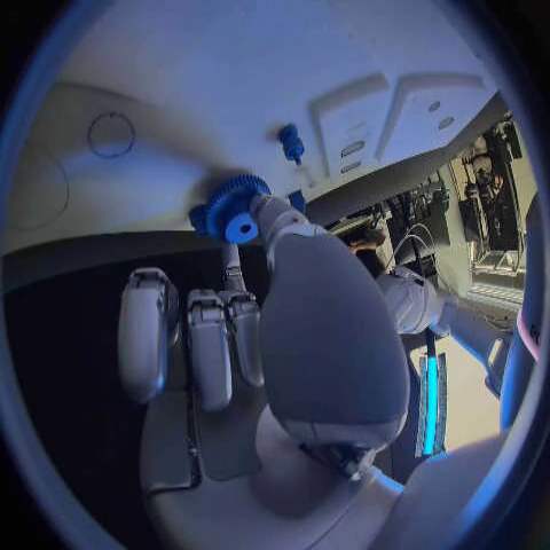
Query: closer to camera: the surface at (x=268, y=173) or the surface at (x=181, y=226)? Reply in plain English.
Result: The surface at (x=268, y=173) is closer to the camera.
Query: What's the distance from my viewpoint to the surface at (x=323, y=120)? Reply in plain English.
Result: 7.7 cm, roughly.
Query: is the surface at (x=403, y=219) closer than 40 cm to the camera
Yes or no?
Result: No
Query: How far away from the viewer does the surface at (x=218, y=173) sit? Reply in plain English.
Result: Depth: 10.6 cm.
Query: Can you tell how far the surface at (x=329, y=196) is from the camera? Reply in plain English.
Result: Approximately 25.5 cm.
